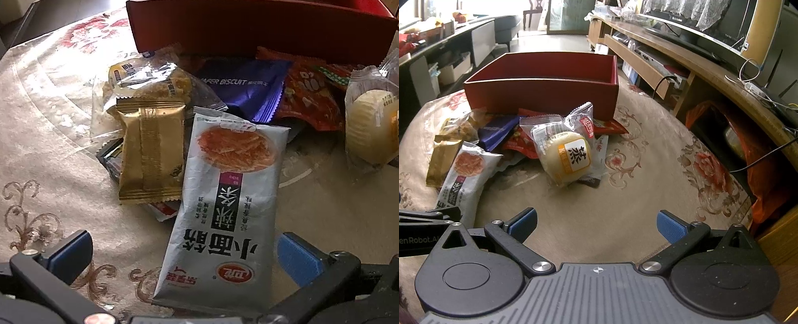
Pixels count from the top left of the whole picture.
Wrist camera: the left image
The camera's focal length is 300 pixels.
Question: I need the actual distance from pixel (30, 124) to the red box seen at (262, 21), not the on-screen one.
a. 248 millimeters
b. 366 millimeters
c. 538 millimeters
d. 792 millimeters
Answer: a

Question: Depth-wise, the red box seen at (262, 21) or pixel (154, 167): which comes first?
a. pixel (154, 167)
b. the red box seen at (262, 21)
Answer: a

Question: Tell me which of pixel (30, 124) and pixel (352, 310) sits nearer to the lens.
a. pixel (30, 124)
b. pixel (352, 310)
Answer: b

